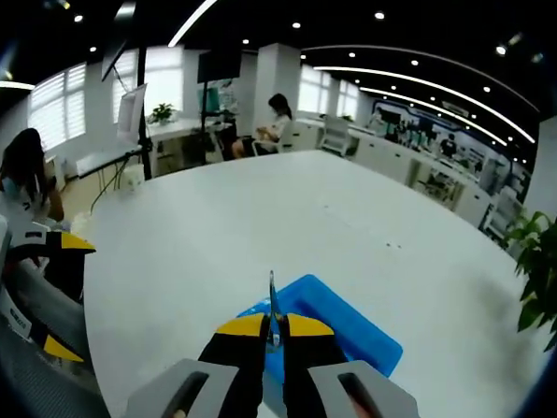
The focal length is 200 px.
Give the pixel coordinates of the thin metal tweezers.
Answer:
(273,305)

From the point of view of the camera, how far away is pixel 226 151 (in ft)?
7.468

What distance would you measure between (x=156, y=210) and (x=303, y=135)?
3193 mm

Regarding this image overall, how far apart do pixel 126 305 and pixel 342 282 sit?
35.5cm

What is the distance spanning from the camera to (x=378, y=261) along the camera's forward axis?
359 millimetres

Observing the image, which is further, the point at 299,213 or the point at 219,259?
the point at 299,213

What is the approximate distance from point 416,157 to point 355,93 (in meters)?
4.741

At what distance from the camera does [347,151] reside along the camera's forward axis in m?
2.781

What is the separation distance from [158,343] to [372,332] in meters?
0.269

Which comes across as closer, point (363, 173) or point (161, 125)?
point (363, 173)

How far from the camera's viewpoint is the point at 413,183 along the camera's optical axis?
2.519 m

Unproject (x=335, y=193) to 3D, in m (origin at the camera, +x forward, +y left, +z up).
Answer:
(0.623, -0.186, 0.052)

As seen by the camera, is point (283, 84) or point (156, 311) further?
point (283, 84)

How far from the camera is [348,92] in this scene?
17.319 ft

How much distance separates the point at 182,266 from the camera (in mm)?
301

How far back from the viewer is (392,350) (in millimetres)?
157

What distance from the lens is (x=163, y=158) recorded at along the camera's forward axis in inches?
114.41

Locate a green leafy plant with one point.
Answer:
(539, 260)

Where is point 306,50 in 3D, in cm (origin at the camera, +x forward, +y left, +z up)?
(334.2, -63.7, 356.6)
